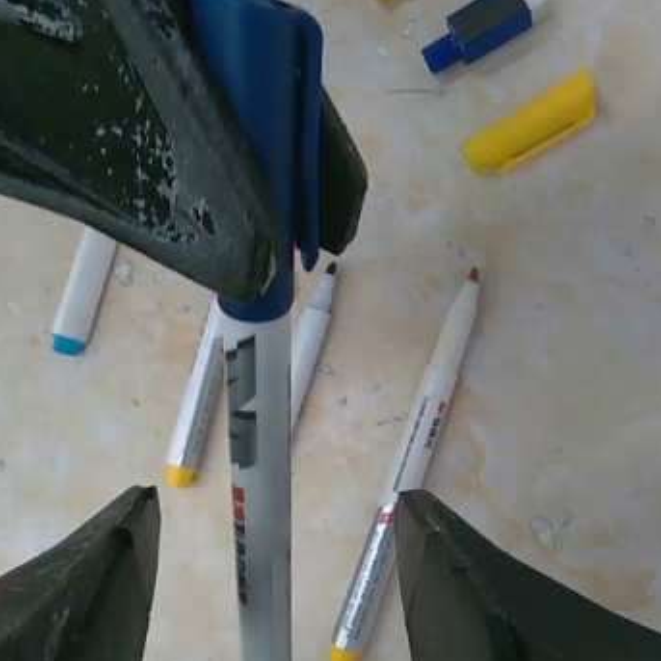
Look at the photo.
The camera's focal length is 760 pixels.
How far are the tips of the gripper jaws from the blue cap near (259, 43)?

0.088 m in a straight line.

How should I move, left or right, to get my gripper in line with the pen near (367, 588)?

I'd say right.

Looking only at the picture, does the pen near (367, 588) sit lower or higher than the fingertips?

The pen near (367, 588) is lower in the picture.

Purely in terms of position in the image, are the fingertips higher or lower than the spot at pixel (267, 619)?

The fingertips are higher in the image.

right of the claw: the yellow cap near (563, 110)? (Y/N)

Y

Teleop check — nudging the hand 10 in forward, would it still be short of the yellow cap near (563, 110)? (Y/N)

N

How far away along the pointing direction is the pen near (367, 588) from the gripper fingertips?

It's 0.026 m.

